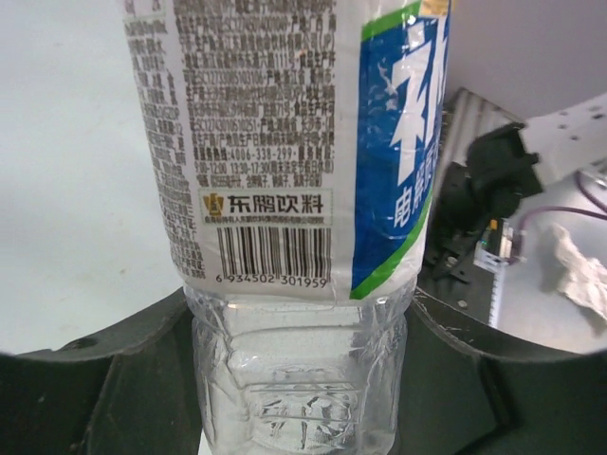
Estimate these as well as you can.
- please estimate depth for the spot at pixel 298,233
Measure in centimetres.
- The camera is 7.8 centimetres from the spot at pixel 298,233.
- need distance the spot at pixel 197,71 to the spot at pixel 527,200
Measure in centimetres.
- ~64.9 centimetres
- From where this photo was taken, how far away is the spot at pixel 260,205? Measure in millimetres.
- About 76 millimetres.
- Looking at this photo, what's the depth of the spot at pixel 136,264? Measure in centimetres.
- It's about 38.7 centimetres away.
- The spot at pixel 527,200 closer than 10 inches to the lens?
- No
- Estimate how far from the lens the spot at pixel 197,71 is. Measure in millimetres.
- Maybe 66 millimetres.
